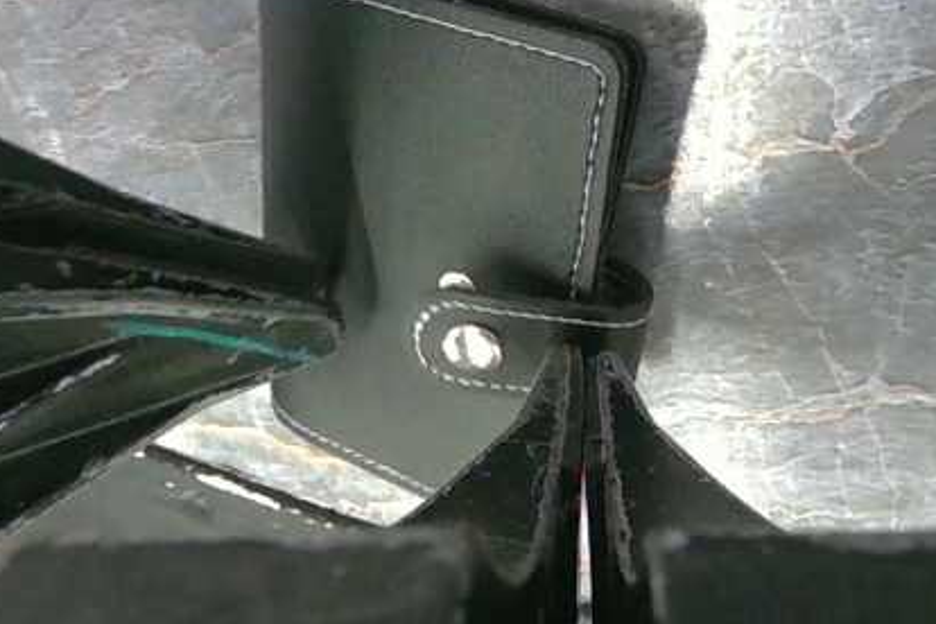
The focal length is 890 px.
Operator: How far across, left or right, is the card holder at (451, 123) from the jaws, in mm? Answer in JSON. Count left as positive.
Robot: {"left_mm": 21}
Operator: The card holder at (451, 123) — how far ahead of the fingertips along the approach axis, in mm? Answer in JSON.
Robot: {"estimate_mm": 31}
